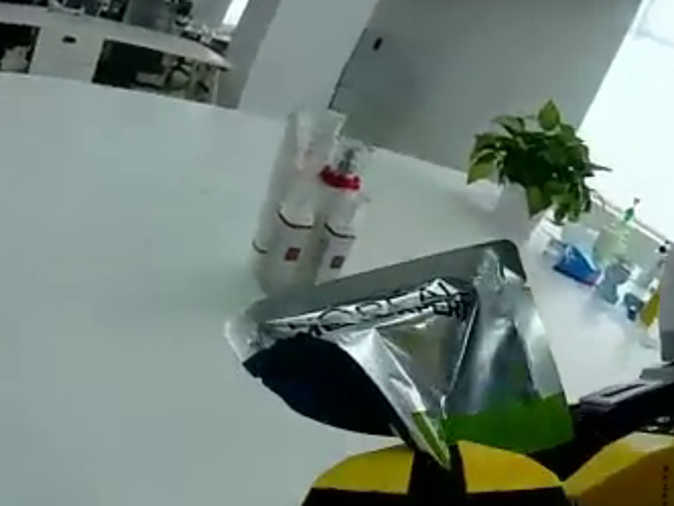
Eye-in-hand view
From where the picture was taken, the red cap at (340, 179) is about 0.426 m away.
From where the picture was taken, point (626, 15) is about 1.925 m away.
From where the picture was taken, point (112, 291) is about 0.343 m away.
